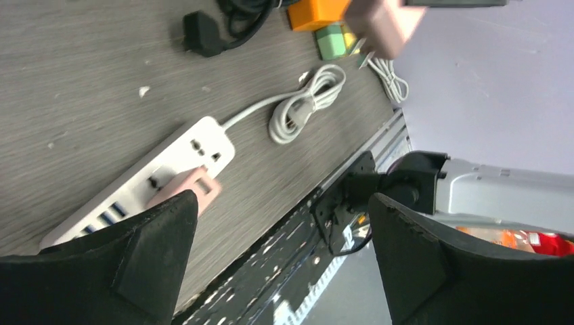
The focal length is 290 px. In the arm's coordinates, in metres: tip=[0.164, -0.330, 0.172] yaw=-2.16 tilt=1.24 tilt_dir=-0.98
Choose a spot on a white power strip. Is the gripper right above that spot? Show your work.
White power strip: at (197, 145)
Going straight down, the gripper lands at: (149, 207)
Error right in the picture ≈ 0.025 m
Error up in the picture ≈ 0.054 m
Picture right, in the arm's axes = (cos(yaw), sin(yaw)) = (cos(-2.16), sin(-2.16)) = (-0.556, -0.831)
Picture up, in the arm's axes = (-sin(yaw), cos(yaw)) = (0.831, -0.556)
Move = error right × picture right + error up × picture up = 0.025 × (-0.556, -0.831) + 0.054 × (0.831, -0.556) = (0.031, -0.051) m
Goal = tip + move = (0.164, -0.330) + (0.031, -0.051) = (0.195, -0.381) m
Length of the move = √(0.031² + (-0.051)²) = 0.060 m
Lined up (within 0.02 m)? 0.060 ≥ 0.02, so no
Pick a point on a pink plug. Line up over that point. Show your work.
Pink plug: at (192, 179)
Going straight down, the gripper lands at: (149, 207)
Error right in the picture ≈ -0.005 m (as if seen from straight overhead; perspective puts the point's pixel right of the landing spot)
Error up in the picture ≈ 0.016 m
Picture right, in the arm's axes = (cos(yaw), sin(yaw)) = (cos(-2.16), sin(-2.16)) = (-0.556, -0.831)
Picture up, in the arm's axes = (-sin(yaw), cos(yaw)) = (0.831, -0.556)
Move = error right × picture right + error up × picture up = -0.005 × (-0.556, -0.831) + 0.016 × (0.831, -0.556) = (0.016, -0.005) m
Goal = tip + move = (0.164, -0.330) + (0.016, -0.005) = (0.180, -0.335) m
Length of the move = √(0.016² + (-0.005)²) = 0.017 m
Lined up before the move (within 0.02 m)? 0.017 < 0.02, so yes
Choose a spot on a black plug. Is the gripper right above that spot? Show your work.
Black plug: at (202, 40)
Going straight down, the gripper lands at: (149, 207)
Error right in the picture ≈ 0.012 m
Error up in the picture ≈ 0.144 m
Picture right, in the arm's axes = (cos(yaw), sin(yaw)) = (cos(-2.16), sin(-2.16)) = (-0.556, -0.831)
Picture up, in the arm's axes = (-sin(yaw), cos(yaw)) = (0.831, -0.556)
Move = error right × picture right + error up × picture up = 0.012 × (-0.556, -0.831) + 0.144 × (0.831, -0.556) = (0.113, -0.090) m
Goal = tip + move = (0.164, -0.330) + (0.113, -0.090) = (0.277, -0.420) m
Length of the move = √(0.113² + (-0.090)²) = 0.144 m
Lined up (within 0.02 m)? 0.144 ≥ 0.02, so no
